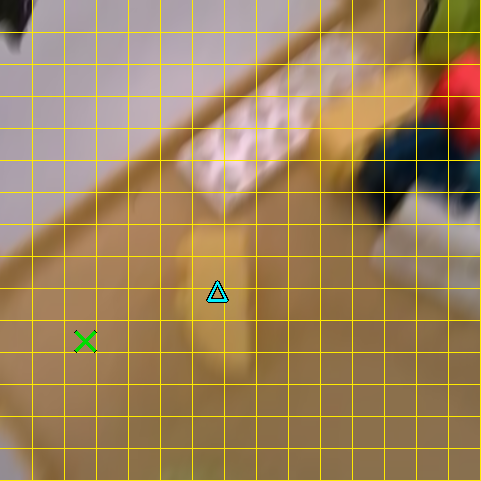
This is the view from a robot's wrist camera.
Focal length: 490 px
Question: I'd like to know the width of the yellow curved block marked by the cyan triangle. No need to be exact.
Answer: approximately 1 inch

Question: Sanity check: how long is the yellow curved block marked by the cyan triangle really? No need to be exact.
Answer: approximately 2 inches

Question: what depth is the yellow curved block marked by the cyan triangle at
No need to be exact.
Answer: approximately 7 inches

